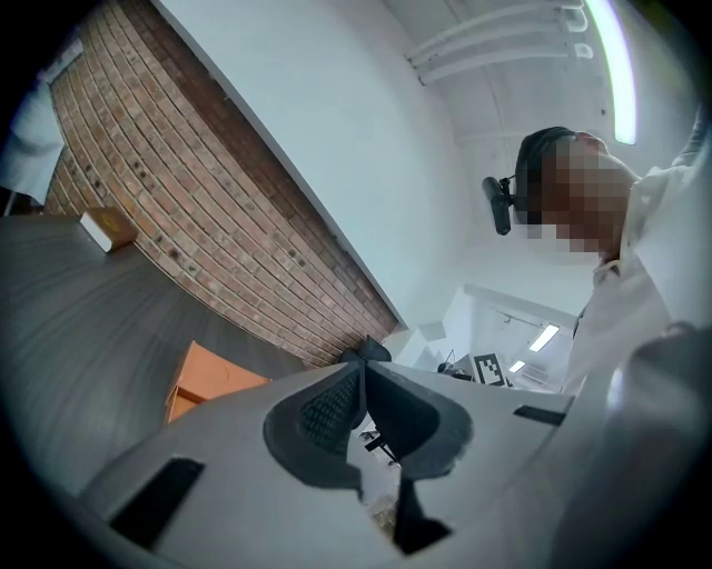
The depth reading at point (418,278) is 1281 mm.
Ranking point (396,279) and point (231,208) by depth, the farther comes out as point (396,279).
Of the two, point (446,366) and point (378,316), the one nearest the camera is point (446,366).
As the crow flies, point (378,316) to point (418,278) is 439 mm.
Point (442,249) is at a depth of 1429 mm.
